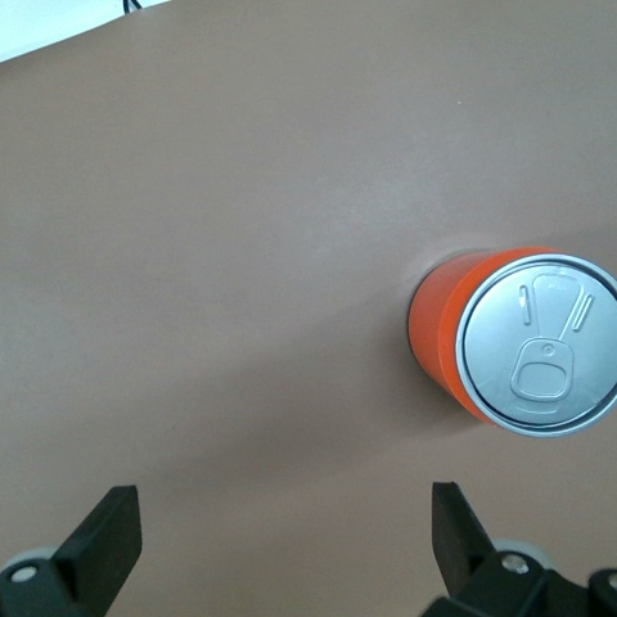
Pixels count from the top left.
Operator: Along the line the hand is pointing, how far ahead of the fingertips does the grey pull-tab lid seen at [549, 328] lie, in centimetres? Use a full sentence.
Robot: The forward offset of the grey pull-tab lid seen at [549, 328] from the gripper's fingertips along the approach axis is 27.3 cm.
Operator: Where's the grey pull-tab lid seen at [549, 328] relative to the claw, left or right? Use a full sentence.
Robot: In this image, the grey pull-tab lid seen at [549, 328] sits on the gripper's right.
